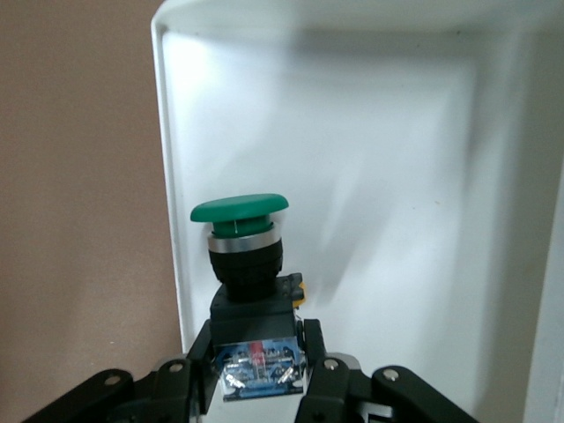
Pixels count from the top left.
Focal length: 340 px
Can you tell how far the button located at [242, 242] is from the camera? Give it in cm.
13

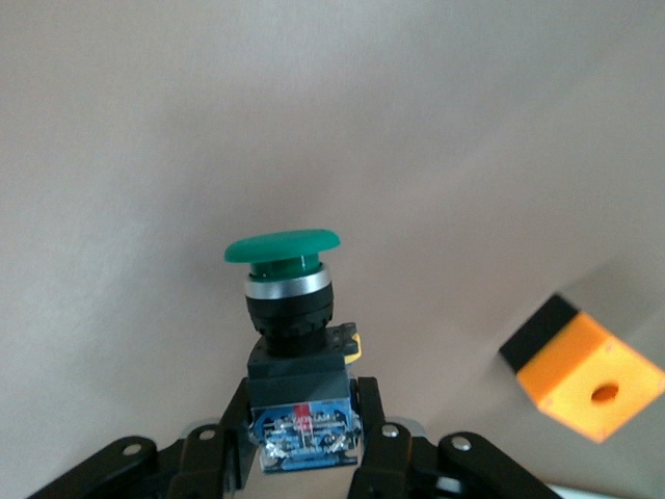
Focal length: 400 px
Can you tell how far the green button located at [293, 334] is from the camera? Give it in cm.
13

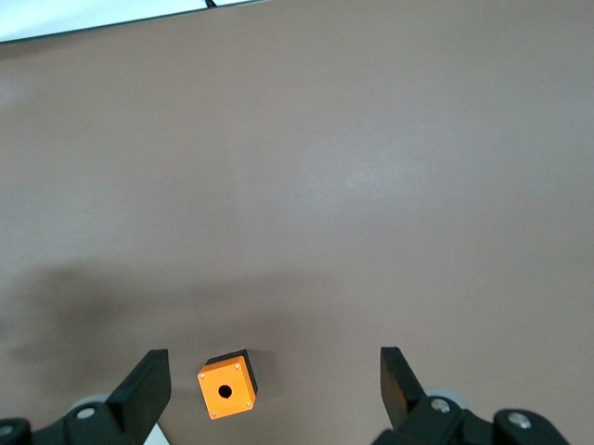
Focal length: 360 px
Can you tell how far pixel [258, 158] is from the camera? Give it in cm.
62

